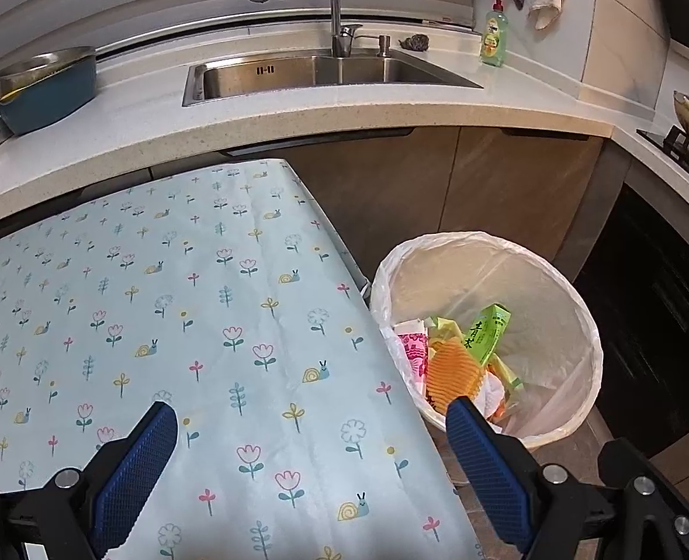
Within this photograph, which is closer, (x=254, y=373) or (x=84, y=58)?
(x=254, y=373)

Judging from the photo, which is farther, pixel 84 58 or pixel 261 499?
pixel 84 58

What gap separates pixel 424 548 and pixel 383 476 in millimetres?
53

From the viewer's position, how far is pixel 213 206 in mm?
389

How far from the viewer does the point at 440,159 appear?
0.602 metres

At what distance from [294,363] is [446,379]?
6.70 inches

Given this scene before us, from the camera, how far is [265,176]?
43.9cm

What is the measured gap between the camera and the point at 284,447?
205 mm

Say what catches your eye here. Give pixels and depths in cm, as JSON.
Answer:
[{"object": "table", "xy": [132, 329], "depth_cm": 26.2}]

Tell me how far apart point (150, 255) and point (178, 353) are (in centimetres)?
13.3

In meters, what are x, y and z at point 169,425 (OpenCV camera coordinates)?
(-0.055, 0.046, 0.098)

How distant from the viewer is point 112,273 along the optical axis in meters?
0.309

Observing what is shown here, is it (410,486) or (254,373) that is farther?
(254,373)

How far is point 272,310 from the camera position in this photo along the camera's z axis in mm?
284

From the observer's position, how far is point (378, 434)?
0.213 meters

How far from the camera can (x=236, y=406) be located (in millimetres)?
223

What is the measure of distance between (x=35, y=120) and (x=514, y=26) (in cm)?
132.0

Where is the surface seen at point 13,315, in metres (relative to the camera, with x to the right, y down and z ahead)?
(-0.356, 0.033, 0.265)
